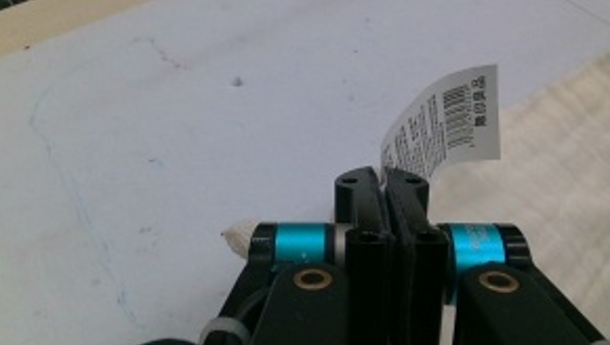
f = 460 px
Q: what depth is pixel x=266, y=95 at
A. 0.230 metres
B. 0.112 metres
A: A
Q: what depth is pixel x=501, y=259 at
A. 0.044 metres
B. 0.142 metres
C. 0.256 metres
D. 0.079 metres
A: D
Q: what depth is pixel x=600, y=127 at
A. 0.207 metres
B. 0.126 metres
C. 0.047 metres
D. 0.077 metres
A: A
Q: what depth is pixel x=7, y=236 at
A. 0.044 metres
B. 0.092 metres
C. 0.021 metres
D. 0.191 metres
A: D
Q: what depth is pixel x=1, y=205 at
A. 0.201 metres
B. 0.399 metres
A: A
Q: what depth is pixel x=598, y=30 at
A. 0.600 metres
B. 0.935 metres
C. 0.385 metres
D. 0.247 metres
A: D
